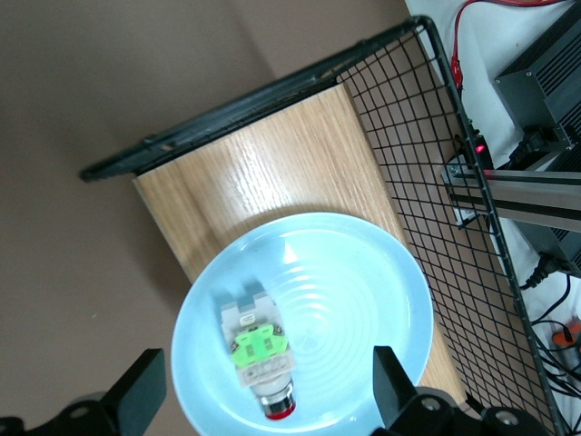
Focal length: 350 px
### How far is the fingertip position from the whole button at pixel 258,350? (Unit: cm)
Around 6.3 cm.

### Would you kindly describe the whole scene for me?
A round, light blue dish holding a small electrical part with a green section rests partly on a light wooden surface. A black wire mesh panel stands beside it, with dark equipment and cables on the far side. Two dark gripper fingers reach in from the bottom of the view.

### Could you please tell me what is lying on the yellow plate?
The plate is light blue, not yellow; a push-button switch part is on it.

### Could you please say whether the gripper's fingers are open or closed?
The gripper's fingers are open, with a wide gap between them.

